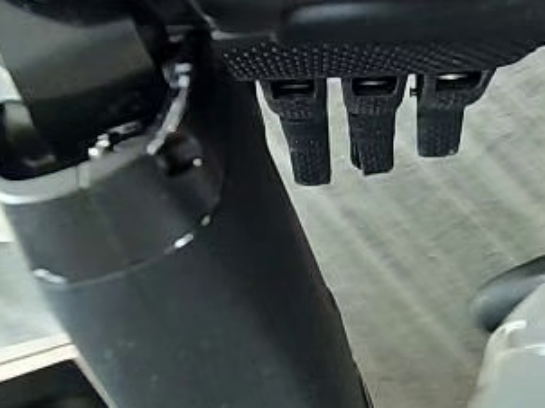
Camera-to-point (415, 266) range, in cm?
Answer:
59.4cm.
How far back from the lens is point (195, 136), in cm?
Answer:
It's about 6.5cm away.
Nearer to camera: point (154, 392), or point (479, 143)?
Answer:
Point (154, 392) is closer to the camera.
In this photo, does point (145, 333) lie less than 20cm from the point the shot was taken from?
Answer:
Yes.
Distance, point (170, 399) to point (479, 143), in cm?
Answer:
Just about 56.0cm.
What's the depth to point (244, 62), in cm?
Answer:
About 6.9cm.
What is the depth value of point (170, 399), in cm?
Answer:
Depth: 7.7cm.
